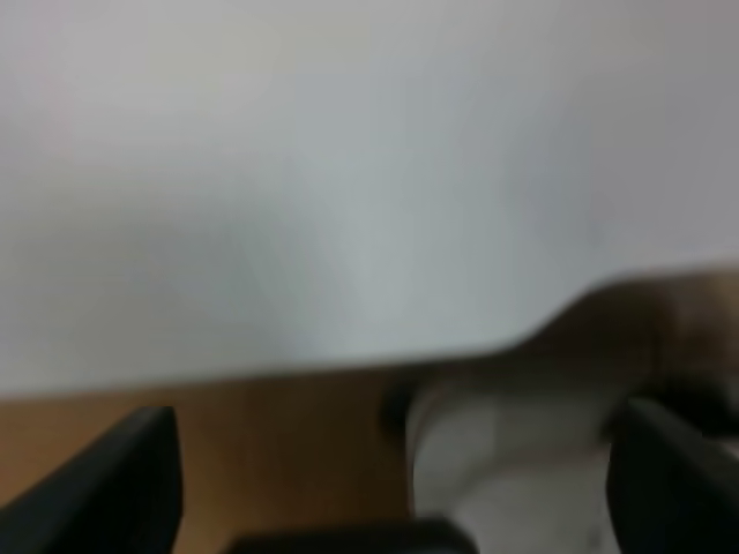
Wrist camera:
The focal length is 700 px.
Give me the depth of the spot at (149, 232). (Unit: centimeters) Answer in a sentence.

The distance from the camera to the spot at (149, 232) is 26.6 centimeters.

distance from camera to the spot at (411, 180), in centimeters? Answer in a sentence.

The camera is separated from the spot at (411, 180) by 26.0 centimeters.

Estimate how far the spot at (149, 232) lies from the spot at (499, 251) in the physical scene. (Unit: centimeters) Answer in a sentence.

The actual distance between the spot at (499, 251) and the spot at (149, 232) is close to 13.2 centimeters.

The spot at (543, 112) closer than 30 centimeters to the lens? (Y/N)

Y.

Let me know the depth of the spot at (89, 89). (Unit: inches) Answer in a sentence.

The z-distance from the camera to the spot at (89, 89) is 10.1 inches.

